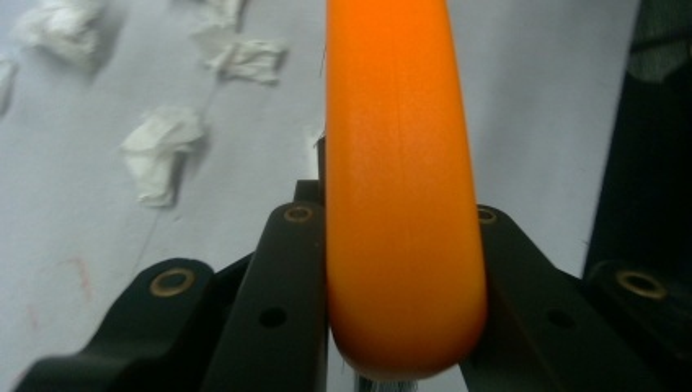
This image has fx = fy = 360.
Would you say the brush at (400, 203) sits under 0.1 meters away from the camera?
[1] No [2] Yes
[2] Yes
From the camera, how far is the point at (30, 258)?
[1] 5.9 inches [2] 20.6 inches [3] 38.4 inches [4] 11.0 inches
[1] 5.9 inches
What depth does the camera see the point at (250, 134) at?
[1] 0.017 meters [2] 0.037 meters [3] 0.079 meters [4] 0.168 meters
[4] 0.168 meters
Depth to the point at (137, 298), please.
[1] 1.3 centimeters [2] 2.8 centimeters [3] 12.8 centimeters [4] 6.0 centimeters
[4] 6.0 centimeters
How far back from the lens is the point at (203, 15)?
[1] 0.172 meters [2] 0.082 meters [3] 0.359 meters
[1] 0.172 meters
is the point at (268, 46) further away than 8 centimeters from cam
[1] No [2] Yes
[2] Yes
